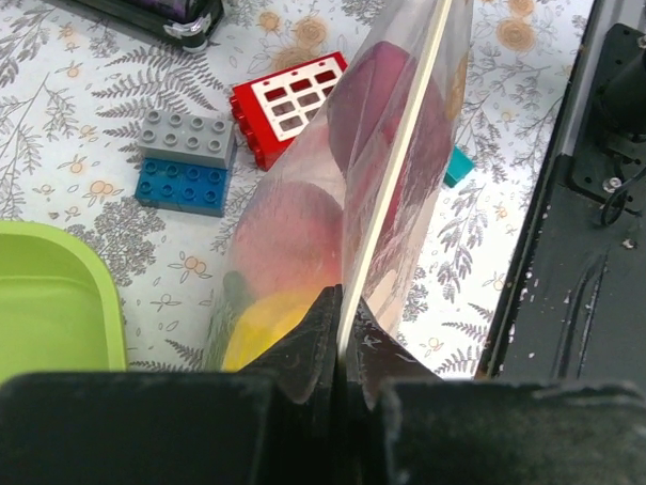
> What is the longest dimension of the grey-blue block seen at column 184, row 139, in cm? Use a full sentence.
The actual length of the grey-blue block seen at column 184, row 139 is close to 6.7 cm.
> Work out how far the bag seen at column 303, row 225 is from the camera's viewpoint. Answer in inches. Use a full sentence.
The z-distance from the camera to the bag seen at column 303, row 225 is 7.8 in.
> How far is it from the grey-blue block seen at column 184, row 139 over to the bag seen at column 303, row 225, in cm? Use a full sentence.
Taking depth into account, the grey-blue block seen at column 184, row 139 and the bag seen at column 303, row 225 are 18.1 cm apart.
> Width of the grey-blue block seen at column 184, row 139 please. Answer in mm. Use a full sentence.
The real-world width of the grey-blue block seen at column 184, row 139 is close to 34 mm.
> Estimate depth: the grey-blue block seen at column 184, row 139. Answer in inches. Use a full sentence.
The range from the camera to the grey-blue block seen at column 184, row 139 is 13.1 in.
